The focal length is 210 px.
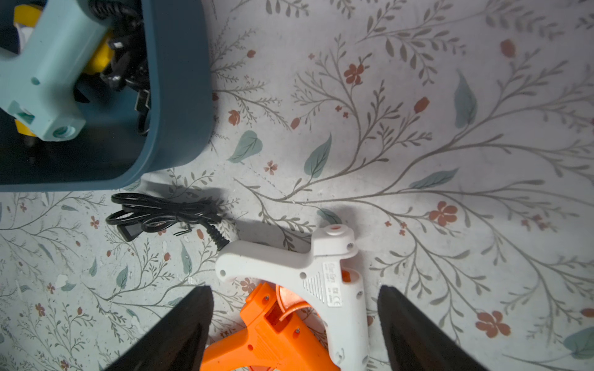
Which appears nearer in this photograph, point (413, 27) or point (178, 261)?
point (413, 27)

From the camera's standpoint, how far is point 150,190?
207 millimetres

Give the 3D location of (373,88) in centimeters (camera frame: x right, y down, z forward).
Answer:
(5.4, -6.0, 14.2)

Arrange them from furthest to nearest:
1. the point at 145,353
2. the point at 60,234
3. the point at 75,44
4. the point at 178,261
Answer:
the point at 60,234, the point at 178,261, the point at 75,44, the point at 145,353

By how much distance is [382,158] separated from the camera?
146 millimetres

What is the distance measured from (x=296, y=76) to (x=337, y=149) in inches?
2.34

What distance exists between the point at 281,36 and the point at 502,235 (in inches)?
7.70

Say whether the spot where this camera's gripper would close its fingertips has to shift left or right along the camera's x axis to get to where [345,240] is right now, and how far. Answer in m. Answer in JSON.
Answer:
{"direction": "right", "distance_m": 0.034}

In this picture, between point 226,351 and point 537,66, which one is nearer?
point 537,66

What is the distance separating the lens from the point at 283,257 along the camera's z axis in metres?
0.157

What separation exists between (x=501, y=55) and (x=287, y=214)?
166mm

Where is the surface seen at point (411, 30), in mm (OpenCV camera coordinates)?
(74, -90, 132)

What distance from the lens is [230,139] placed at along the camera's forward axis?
0.577 ft

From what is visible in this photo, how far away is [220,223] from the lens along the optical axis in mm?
189

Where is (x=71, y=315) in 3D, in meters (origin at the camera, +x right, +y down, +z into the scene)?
(-0.287, 0.161, 0.268)

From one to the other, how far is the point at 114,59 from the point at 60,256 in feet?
0.844

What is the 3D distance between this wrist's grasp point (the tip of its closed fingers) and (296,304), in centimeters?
7.7

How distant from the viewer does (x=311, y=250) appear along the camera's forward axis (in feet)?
0.488

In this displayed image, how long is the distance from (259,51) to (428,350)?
7.28 inches

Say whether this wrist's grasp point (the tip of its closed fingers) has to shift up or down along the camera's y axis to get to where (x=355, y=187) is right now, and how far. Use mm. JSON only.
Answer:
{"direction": "up", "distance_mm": 46}

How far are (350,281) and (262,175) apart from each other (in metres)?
0.099

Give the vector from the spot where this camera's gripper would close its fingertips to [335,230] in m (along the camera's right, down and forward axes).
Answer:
(0.028, -0.019, 0.049)

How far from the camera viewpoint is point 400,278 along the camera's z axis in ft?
0.500

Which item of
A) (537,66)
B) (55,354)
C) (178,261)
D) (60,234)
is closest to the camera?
(537,66)

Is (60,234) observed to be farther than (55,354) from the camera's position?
No

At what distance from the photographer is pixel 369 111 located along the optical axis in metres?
0.144

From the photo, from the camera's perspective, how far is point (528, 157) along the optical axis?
0.124 meters
